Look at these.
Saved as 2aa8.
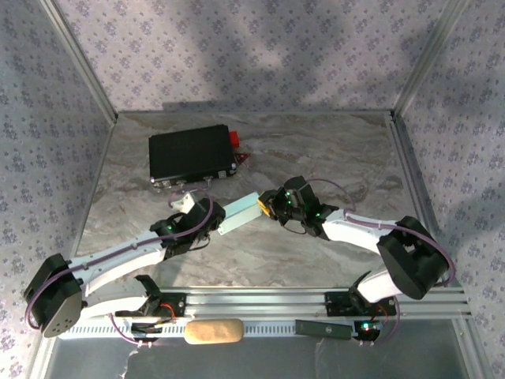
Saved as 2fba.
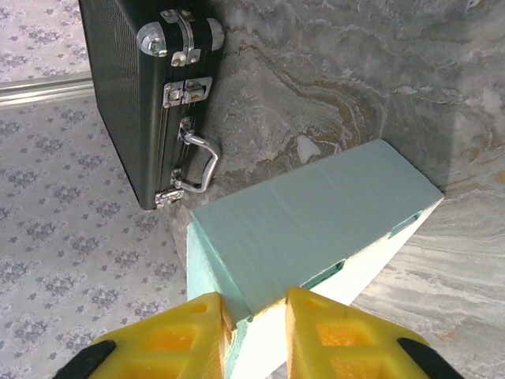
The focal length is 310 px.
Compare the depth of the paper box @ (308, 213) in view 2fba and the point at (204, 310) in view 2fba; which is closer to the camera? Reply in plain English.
Going with the point at (204, 310) in view 2fba.
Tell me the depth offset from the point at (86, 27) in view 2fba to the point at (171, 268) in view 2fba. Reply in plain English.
It's 0.333 metres deeper.
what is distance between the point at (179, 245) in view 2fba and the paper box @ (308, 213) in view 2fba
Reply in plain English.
Approximately 0.540 metres.
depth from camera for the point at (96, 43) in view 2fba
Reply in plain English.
It's roughly 0.332 metres from the lens.
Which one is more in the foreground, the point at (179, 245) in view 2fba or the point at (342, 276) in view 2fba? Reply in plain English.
The point at (342, 276) in view 2fba is the nearer one.
